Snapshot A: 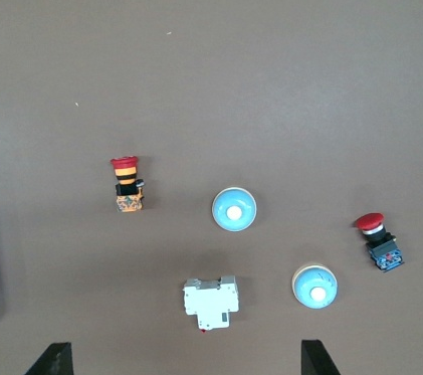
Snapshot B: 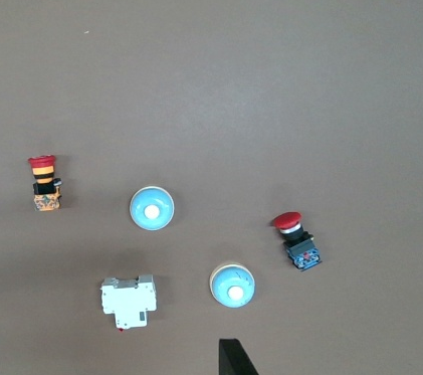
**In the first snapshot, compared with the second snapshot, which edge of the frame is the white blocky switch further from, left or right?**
Left.

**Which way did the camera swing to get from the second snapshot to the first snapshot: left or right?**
Left.

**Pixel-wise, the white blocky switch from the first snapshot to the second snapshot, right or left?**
Left.

